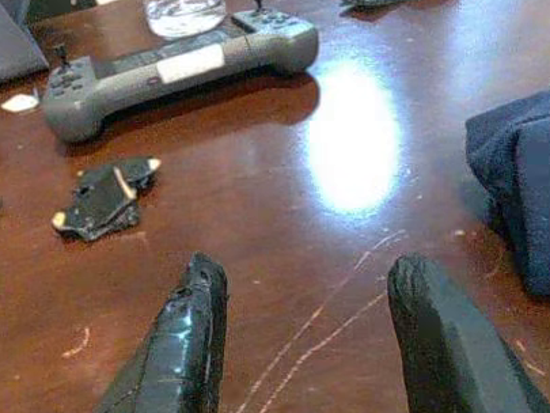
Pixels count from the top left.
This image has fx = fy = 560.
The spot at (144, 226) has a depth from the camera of 12.2 inches.
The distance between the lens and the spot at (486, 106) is 14.0 inches.
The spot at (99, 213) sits 12.1 inches from the camera.
